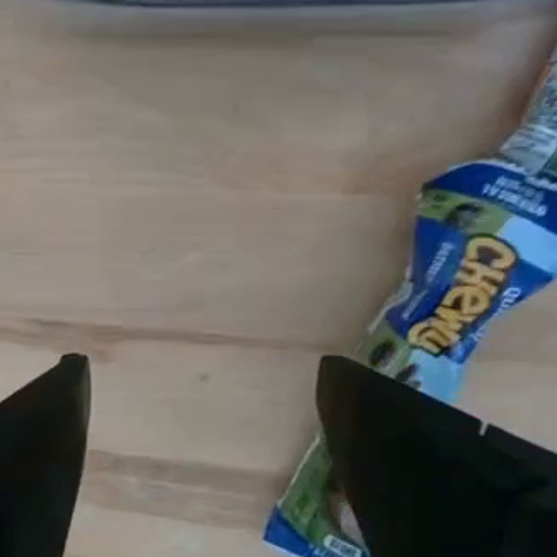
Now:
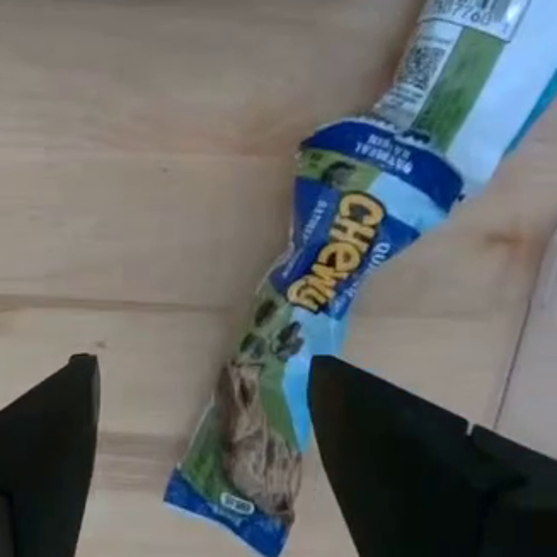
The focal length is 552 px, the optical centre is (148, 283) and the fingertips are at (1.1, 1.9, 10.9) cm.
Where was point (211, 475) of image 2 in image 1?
[315, 516]
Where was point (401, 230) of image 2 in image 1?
[533, 274]
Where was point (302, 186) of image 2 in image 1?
[424, 227]
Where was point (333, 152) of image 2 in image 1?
[458, 194]
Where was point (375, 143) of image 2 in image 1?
[505, 185]
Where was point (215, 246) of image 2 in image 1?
[325, 283]
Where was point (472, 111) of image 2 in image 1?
out of view
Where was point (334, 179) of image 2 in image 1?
[460, 221]
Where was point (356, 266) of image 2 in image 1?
[484, 310]
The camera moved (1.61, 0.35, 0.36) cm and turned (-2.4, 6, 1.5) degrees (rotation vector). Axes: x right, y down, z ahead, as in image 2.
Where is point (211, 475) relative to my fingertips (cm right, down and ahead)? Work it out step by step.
Match in image 1: (315, 516)
Lens distortion: small
With the camera's turn undone = (315, 516) rotated by (2.4, -6, -1.5) degrees = (257, 480)
Disparity in x = 257 - 211 = 46 px
Pixels from centre = 257 - 148 = 109 px
Depth = (focal length * move right - pixels from centre * move ahead) / disparity = (552 * 1.61 - 109 * 0.36) / 46 = (888.72 - 39.24) / 46 = 849.48 / 46 = 18.5 cm
Right of the camera = (x - centre x) * depth / focal length = (211 - 148) * 18.5 / 552 = 2.1 cm
Down from the camera = (y - centre y) * depth / focal length = (475 - 283) * 18.5 / 552 = 6.4 cm
Offset = (right, down, depth) - fingertips = (2.1, 6.4, 18.5) - (1.1, 1.9, 10.9) = (1.0, 4.5, 7.6) cm
Between the fingers? no
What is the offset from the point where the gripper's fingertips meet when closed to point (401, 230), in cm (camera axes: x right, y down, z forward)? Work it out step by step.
Match in image 1: (533, 274)
Lens distortion: small
With the camera's turn undone = (533, 274) rotated by (2.4, -6, -1.5) degrees = (453, 243)
Disparity in x = 453 - 401 = 52 px
Pixels from centre = 453 - 148 = 305 px
Depth = (focal length * move right - pixels from centre * move ahead) / disparity = (552 * 1.61 - 305 * 0.36) / 52 = (888.72 - 109.8) / 52 = 778.92 / 52 = 15.0 cm
Right of the camera = (x - centre x) * depth / focal length = (401 - 148) * 15.0 / 552 = 6.9 cm
Down from the camera = (y - centre y) * depth / focal length = (230 - 283) * 15.0 / 552 = -1.4 cm
Offset = (right, down, depth) - fingertips = (6.9, -1.4, 15.0) - (1.1, 1.9, 10.9) = (5.8, -3.3, 4.1) cm
Between the fingers? no
